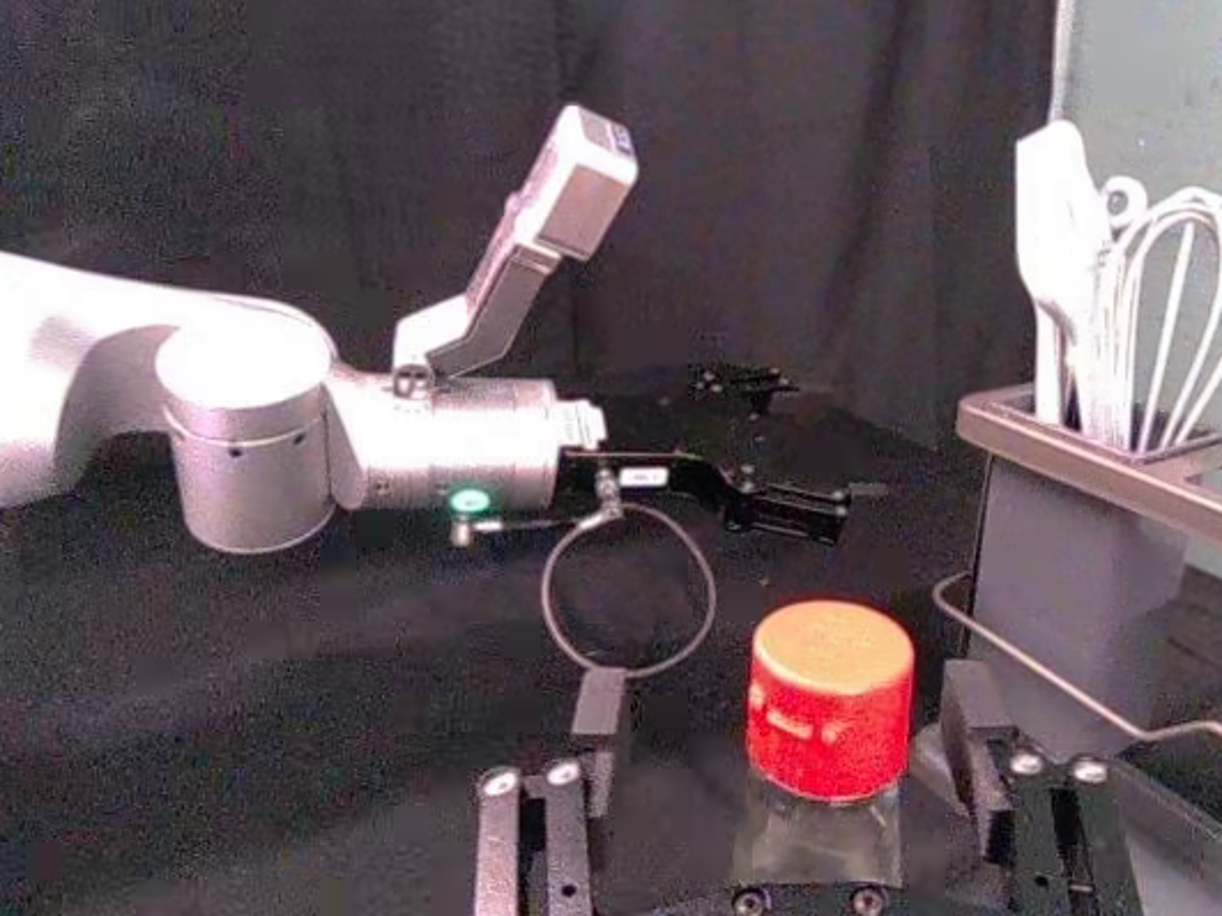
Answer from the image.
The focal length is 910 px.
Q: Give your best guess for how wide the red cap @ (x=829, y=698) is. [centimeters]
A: Just about 2.8 cm.
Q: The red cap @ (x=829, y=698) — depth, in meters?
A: It's about 0.148 m away.
